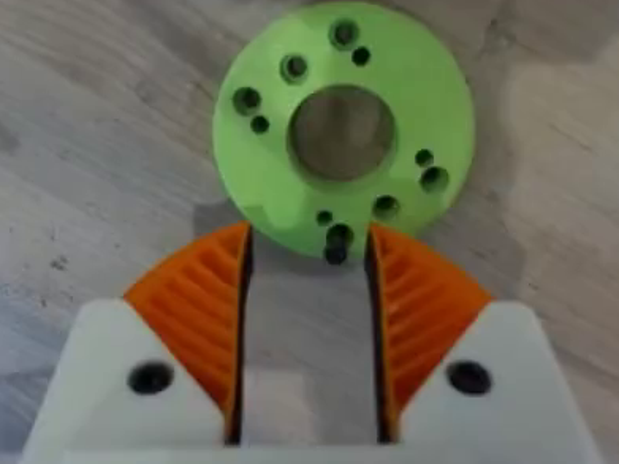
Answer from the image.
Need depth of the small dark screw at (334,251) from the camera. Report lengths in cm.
The camera is 20.7 cm from the small dark screw at (334,251).
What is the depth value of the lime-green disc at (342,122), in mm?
216 mm, roughly.
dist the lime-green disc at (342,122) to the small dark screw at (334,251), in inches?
roughly 1.9 in
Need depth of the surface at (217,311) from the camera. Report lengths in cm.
14.9 cm from the camera.
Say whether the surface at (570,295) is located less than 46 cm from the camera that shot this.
Yes
